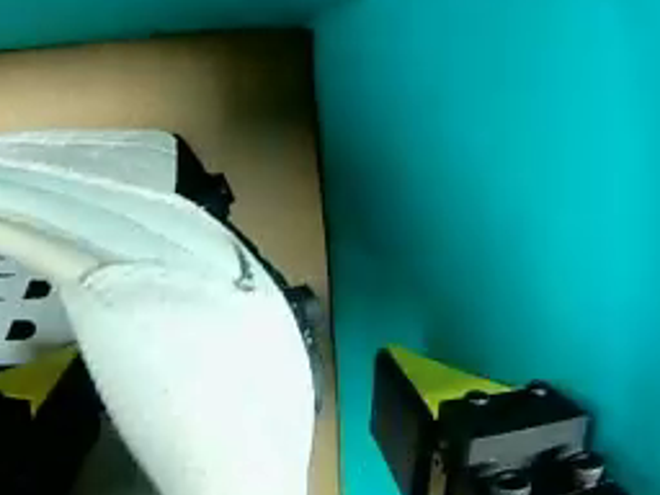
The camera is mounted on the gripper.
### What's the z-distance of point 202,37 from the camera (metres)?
roughly 0.149 metres

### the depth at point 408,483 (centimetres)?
roughly 9.2 centimetres

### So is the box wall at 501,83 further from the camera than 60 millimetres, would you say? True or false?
true

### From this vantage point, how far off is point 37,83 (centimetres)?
roughly 13.3 centimetres

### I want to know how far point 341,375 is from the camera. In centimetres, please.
roughly 18.3 centimetres

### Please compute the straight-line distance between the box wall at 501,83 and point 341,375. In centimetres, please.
roughly 12.0 centimetres

